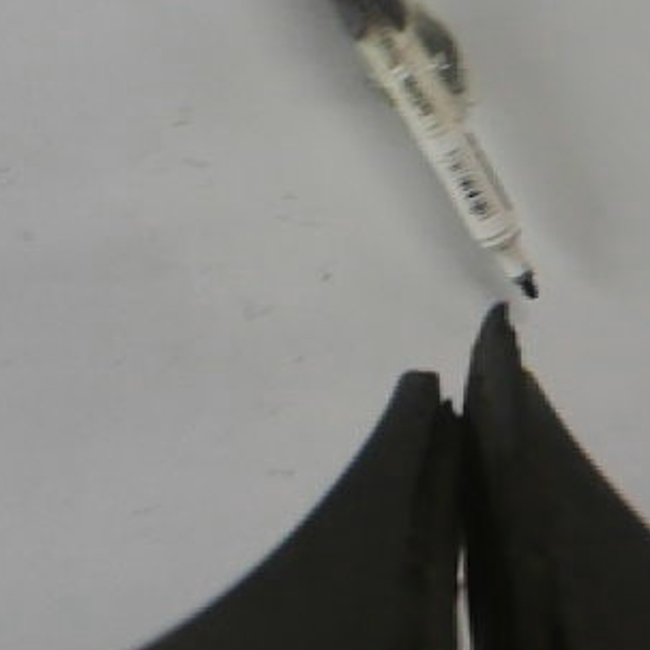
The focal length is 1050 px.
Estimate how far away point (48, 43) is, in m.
0.320
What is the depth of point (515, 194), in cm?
34.0
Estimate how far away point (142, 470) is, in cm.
34.8
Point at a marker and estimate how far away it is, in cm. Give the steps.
Position in the image: (406, 48)
Edges: (397, 112), (460, 71)
Apparent size = sqrt((460 - 397)^2 + (112 - 71)^2) = 75 px
Physical size ≈ 2.3 cm
Distance from the camera = focal length * physical size / apparent size = 1050 * 2.3 / 75 = 32.2 cm
